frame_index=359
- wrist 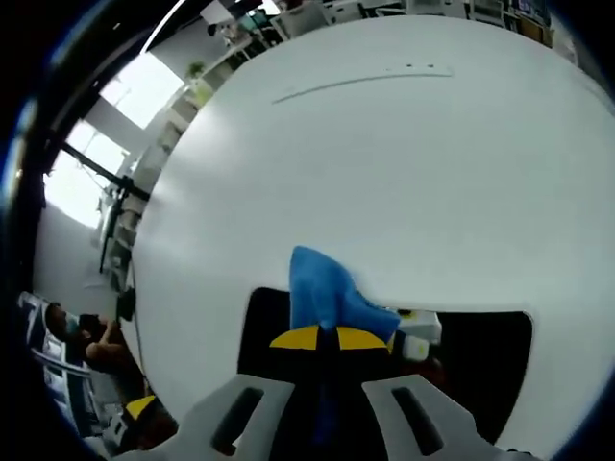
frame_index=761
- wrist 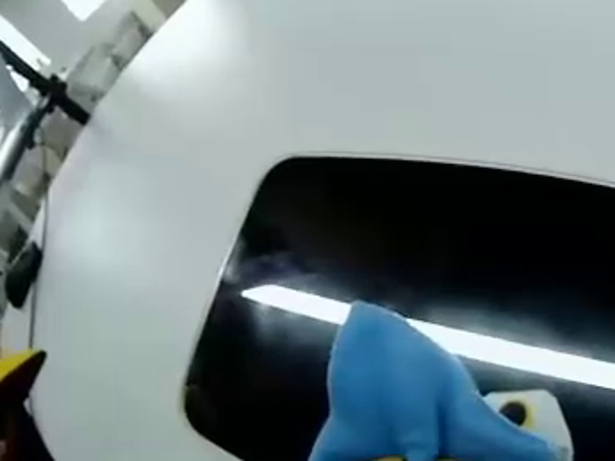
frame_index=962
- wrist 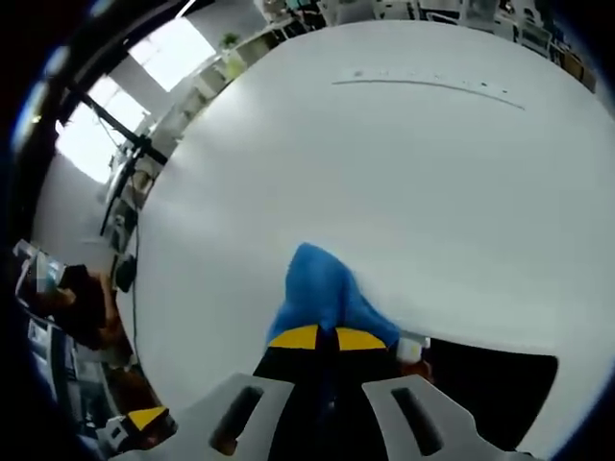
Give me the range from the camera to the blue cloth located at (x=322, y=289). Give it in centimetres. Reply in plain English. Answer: It's 11.5 cm away.
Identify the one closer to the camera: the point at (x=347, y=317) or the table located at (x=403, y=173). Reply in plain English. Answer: Pretty sure it's the point at (x=347, y=317).
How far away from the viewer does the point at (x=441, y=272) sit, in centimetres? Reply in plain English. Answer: Approximately 12.2 cm.
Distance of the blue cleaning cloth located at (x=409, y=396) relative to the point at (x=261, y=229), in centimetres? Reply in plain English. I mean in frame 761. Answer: Estimated: 12.6 cm.
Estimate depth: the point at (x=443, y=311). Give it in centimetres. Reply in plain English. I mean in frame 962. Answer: Estimated at 11.2 cm.
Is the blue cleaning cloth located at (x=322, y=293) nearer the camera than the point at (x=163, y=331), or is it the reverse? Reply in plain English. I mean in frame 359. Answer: The blue cleaning cloth located at (x=322, y=293) sits closer.
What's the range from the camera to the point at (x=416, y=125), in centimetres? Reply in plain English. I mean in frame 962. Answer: Around 17.3 cm.
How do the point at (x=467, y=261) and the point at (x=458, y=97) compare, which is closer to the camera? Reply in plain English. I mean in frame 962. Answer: The point at (x=467, y=261), by the look of it.
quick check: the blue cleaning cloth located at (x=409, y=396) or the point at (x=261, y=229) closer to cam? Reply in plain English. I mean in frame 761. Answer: I'd say the blue cleaning cloth located at (x=409, y=396).
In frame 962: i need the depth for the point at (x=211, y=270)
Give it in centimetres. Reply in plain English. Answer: About 20.1 cm from the camera.
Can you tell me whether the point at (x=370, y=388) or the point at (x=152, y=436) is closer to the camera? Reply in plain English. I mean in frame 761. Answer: The point at (x=370, y=388) is the nearer one.
